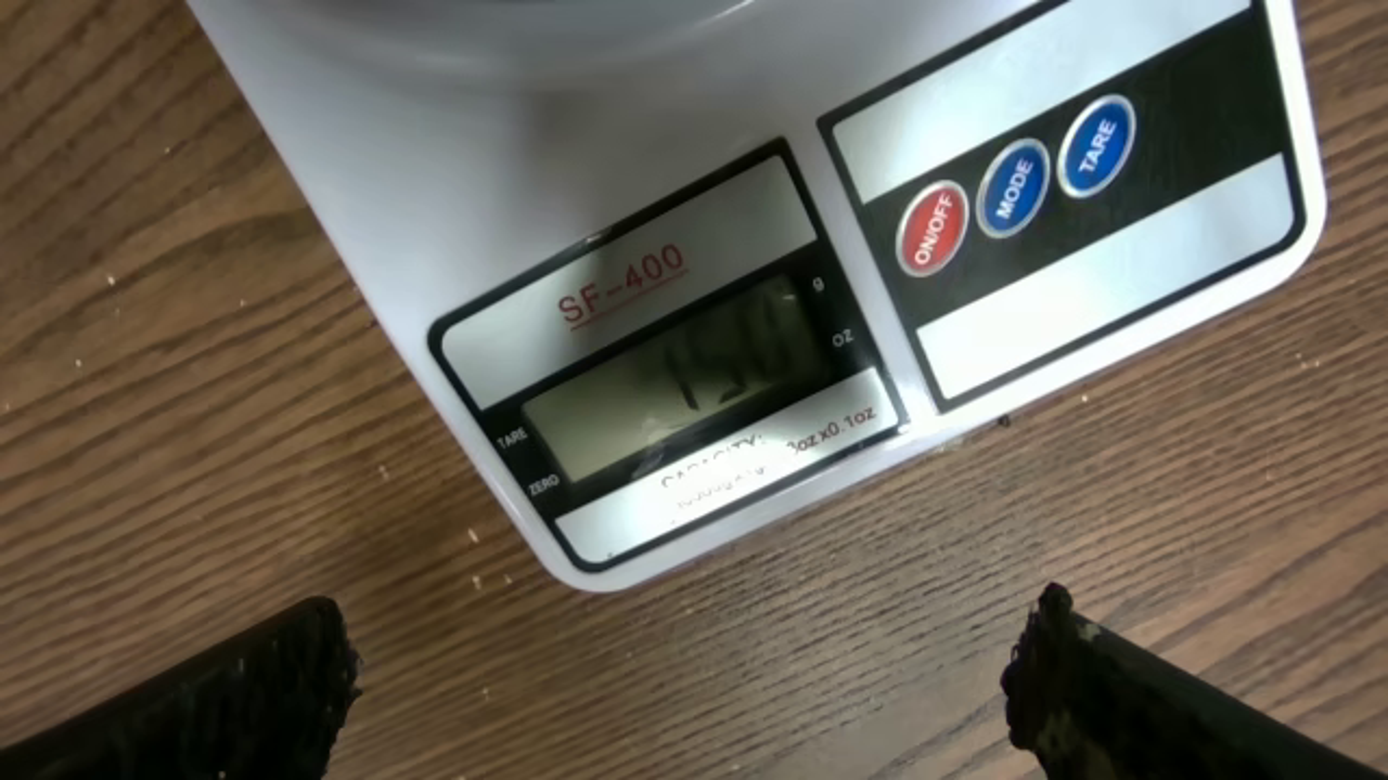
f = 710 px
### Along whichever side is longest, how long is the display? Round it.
about 2 inches

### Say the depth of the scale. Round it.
about 5 inches

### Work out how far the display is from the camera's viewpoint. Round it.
about 5 inches

